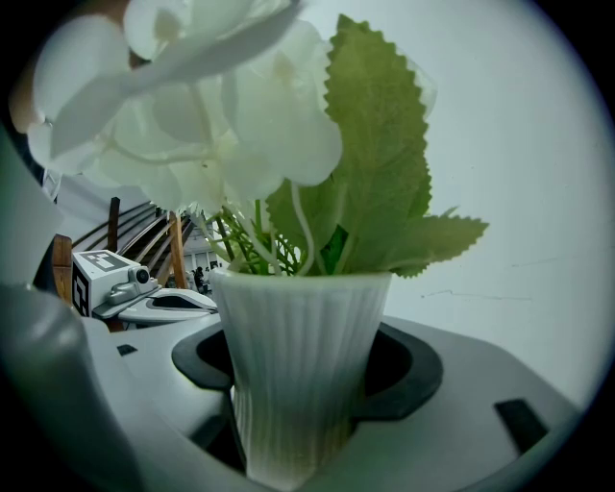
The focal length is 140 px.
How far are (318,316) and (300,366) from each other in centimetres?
3.3

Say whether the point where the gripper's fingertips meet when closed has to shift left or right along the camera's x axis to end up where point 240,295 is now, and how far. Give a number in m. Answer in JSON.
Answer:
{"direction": "left", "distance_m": 0.024}

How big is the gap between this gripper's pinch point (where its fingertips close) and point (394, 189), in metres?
0.106

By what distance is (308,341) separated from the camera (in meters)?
0.062

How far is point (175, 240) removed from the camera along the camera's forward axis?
1.809 meters

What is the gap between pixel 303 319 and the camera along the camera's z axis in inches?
2.38

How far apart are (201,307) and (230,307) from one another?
84 millimetres

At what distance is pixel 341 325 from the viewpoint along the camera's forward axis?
0.209 feet

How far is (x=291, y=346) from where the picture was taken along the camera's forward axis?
6.1 centimetres

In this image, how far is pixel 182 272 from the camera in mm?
1851

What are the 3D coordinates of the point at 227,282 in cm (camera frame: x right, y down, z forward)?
(-3.8, 1.8, 6.3)

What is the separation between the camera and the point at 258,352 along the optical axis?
61 millimetres

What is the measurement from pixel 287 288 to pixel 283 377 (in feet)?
0.174

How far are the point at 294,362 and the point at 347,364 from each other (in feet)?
0.101

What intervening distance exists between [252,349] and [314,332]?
1.32 inches

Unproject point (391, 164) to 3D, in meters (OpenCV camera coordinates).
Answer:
(0.045, -0.042, 0.065)

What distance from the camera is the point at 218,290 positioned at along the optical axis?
0.211ft

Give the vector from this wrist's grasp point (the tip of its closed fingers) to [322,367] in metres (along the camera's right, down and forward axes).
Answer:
(0.015, 0.014, -0.042)

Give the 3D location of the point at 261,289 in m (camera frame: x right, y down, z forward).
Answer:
(-0.020, 0.020, 0.062)

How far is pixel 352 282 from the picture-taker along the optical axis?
6.3 cm

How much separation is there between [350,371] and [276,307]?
0.202 ft
